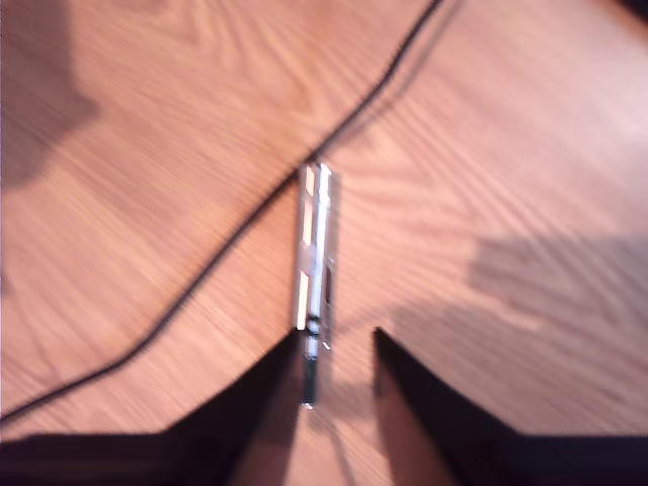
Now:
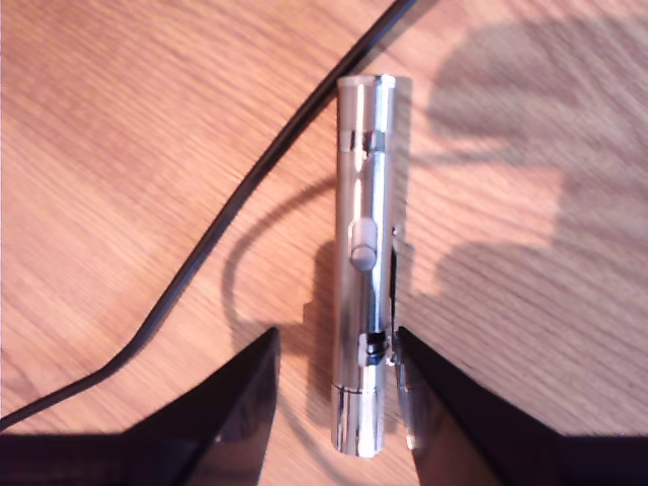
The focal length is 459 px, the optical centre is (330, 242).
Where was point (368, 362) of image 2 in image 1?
[309, 337]
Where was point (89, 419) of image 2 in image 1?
[98, 405]
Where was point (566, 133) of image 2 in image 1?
[428, 204]
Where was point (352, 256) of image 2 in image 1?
[303, 266]
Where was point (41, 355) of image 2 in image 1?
[71, 353]
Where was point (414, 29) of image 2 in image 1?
[343, 149]
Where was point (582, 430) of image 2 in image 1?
hidden
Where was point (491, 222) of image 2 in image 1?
[389, 255]
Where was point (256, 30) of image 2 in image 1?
[254, 145]
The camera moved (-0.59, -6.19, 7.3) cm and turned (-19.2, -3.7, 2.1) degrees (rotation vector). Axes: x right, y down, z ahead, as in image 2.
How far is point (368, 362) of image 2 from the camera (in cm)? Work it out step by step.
Match in image 1: (309, 337)
Lens distortion: small
With the camera's turn undone = (309, 337) rotated by (19.2, 3.7, -2.1) degrees = (340, 182)
Shift in y = 182 − 362 = -180 px
Pixels from centre = 182 − 242 = -60 px
Depth = (focal length × move down − pixels from centre × move ahead) / shift = (459 × (-6.19) − (-60) × 7.3) / (-180) = (-2841.21 − (-438)) / (-180) = -2403.21 / (-180) = 13.4 cm
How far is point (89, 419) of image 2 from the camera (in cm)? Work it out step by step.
Match in image 1: (98, 405)
Lens distortion: small
With the camera's turn undone = (98, 405) rotated by (19.2, 3.7, -2.1) degrees = (149, 250)
Shift in y = 250 − 419 = -169 px
Pixels from centre = 250 − 242 = 8 px
Depth = (focal length × move down − pixels from centre × move ahead) / shift = (459 × (-6.19) − 8 × 7.3) / (-169) = (-2841.21 − 58.4) / (-169) = -2899.61 / (-169) = 17.2 cm
